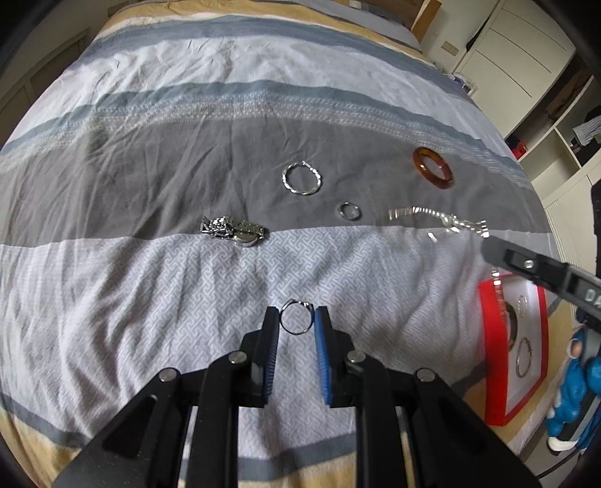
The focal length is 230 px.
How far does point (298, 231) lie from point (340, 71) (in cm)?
40.4

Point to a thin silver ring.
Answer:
[297,318]

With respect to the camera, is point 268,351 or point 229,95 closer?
point 268,351

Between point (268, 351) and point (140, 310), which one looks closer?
point (268, 351)

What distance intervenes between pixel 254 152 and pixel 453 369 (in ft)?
1.022

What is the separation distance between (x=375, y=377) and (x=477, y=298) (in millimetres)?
256

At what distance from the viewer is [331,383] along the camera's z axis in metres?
0.070

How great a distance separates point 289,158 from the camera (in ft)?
0.747

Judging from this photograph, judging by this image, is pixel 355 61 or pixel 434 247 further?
pixel 355 61

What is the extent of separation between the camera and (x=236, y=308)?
162 mm

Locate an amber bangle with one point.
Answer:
(433,168)

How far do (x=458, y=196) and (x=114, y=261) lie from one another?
1.419 ft

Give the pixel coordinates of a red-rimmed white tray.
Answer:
[488,357]

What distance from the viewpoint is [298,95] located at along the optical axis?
0.932 feet

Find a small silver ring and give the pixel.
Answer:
(348,211)

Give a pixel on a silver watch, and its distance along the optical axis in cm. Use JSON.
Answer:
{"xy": [235, 231], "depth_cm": 18.6}

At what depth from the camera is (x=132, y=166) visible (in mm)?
182

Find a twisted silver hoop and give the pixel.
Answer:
[302, 179]

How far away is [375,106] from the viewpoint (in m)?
0.322

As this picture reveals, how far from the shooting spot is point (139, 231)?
164mm

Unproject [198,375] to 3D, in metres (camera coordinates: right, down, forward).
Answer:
(-0.036, 0.045, 0.071)

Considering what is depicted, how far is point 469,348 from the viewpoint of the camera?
0.630 ft

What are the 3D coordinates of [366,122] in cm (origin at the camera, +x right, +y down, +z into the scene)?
(10.1, -19.1, 29.0)
